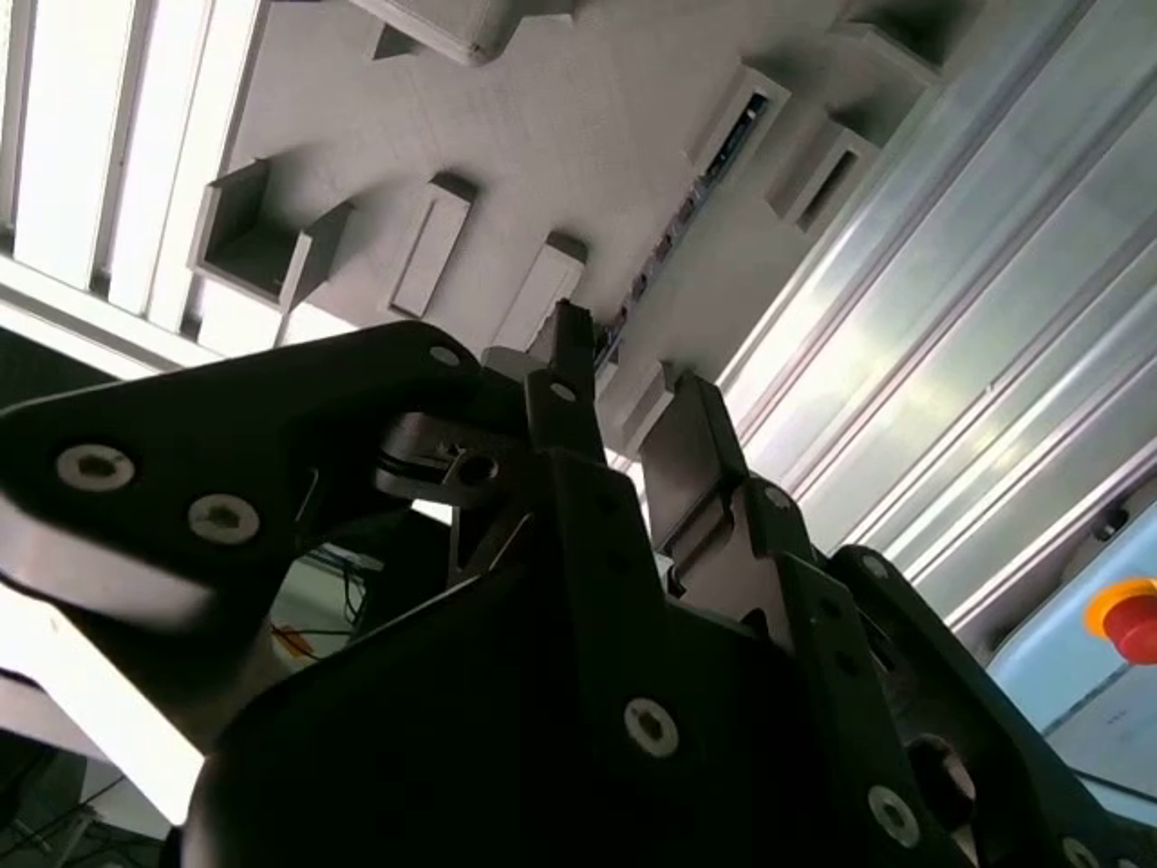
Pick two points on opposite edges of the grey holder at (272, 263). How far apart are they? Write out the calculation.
True size ≈ 4.9 cm
Edges: (204, 202), (331, 266)
Apparent size = sqrt((331 - 204)^2 + (266 - 202)^2) = 142 px
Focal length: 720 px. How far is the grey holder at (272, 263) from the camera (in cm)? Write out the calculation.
Depth = focal length * true size / apparent size = 720 * 4.9 / 142 = 24.8 cm
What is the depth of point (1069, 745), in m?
0.36
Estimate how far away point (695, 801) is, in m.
0.06
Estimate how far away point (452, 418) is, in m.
0.11
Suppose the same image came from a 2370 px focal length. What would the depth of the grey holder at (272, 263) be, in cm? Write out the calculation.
Depth = focal length * true size / apparent size = 2370 * 4.9 / 142 = 81.8 cm
